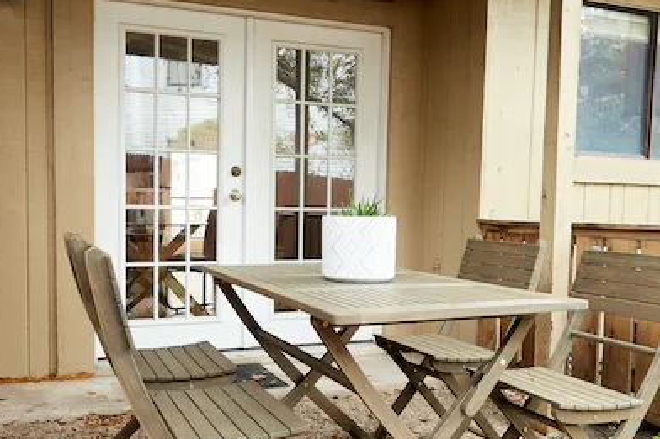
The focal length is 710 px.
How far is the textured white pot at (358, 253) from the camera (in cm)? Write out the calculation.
Opposite edges: (321, 249), (396, 249)
Actual size: about 24.6 cm
Size in the image = 396 - 321 = 75 px
Distance = focal length * actual size / size in the image = 710 * 24.6 / 75 = 232.9 cm
